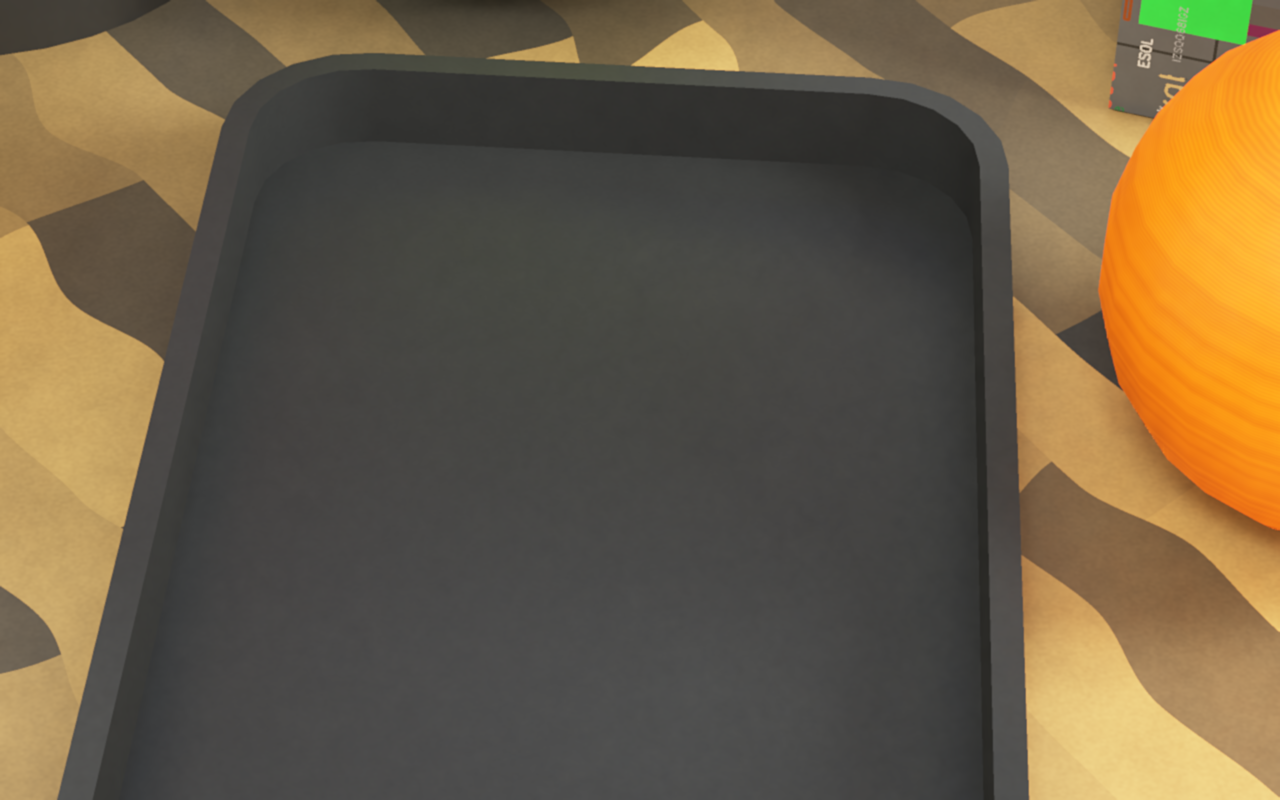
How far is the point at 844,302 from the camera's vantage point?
0.520 metres

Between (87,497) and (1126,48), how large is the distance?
0.178 metres

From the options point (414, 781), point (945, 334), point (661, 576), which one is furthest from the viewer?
point (945, 334)

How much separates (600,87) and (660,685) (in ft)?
0.376

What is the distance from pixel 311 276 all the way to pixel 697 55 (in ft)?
0.276

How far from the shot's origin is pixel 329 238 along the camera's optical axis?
52.9cm

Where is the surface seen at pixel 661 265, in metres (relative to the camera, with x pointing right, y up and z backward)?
(0.003, 0.020, -0.526)

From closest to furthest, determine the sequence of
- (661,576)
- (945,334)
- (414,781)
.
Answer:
1. (414,781)
2. (661,576)
3. (945,334)

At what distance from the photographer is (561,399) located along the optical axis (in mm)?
503

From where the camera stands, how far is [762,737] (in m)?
0.454

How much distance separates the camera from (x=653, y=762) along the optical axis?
0.451 m

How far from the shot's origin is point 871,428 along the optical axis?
49.9 centimetres

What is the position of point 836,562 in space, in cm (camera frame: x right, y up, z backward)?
(2.6, -2.2, -47.9)

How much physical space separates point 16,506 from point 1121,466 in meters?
0.153

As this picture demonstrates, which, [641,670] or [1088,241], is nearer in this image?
[641,670]

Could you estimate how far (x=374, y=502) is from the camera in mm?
486

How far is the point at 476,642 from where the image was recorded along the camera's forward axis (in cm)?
46.6

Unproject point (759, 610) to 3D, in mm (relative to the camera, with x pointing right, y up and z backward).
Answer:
(16, -28, -472)

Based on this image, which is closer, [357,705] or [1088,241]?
[357,705]

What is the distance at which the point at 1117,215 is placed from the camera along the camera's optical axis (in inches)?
18.61

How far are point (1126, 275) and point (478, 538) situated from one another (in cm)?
9.4

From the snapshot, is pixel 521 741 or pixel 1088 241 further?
pixel 1088 241

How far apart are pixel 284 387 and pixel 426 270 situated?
0.033m
